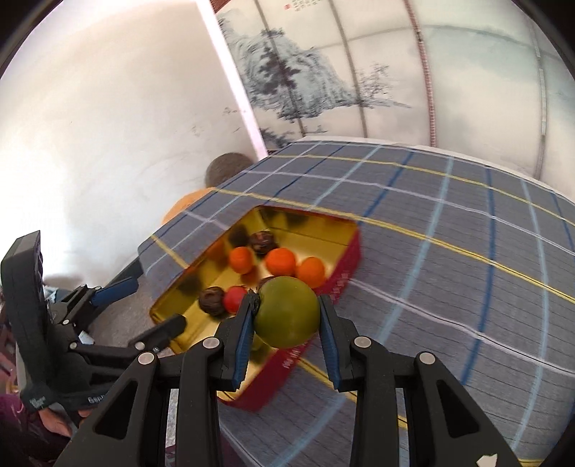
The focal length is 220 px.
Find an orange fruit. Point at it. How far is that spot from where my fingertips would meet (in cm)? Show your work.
Where the fingertips would meet: pixel (288, 304), depth ≈ 12.9 cm
Orange fruit: pixel (280, 260), depth ≈ 26.3 cm
Forward = object depth − fingertip depth = 26.3 − 12.9 = 13.4 cm
Right of the fingertips ≈ -0.8 cm
Down from the fingertips ≈ -1.6 cm
Distance = √(forward² + right² + down²) = √(13.4² + (-0.8)² + (-1.6)²) = 13.5 cm
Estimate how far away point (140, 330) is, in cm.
107.6
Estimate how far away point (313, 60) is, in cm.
94.3
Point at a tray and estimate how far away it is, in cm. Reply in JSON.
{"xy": [330, 239], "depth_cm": 29.7}
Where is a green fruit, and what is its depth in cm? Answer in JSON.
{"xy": [286, 320], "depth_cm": 9.5}
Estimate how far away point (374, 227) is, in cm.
30.2
